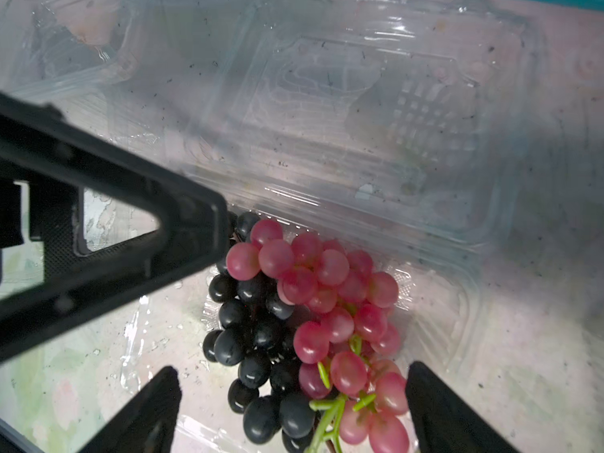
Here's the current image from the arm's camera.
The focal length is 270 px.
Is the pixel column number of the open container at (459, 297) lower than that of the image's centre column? no
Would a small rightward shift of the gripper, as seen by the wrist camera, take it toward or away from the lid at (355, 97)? toward
